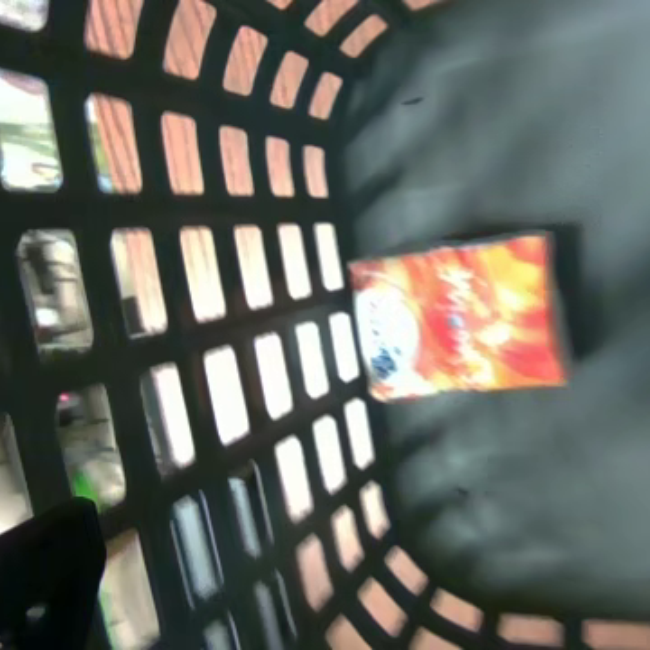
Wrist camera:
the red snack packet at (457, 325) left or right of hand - right
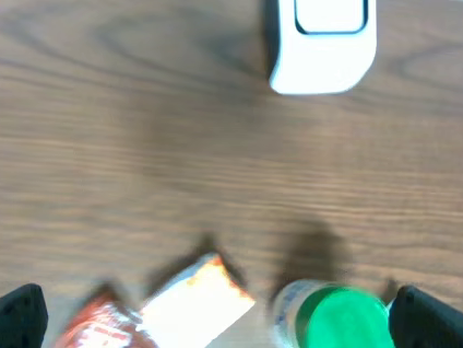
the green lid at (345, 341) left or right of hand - right
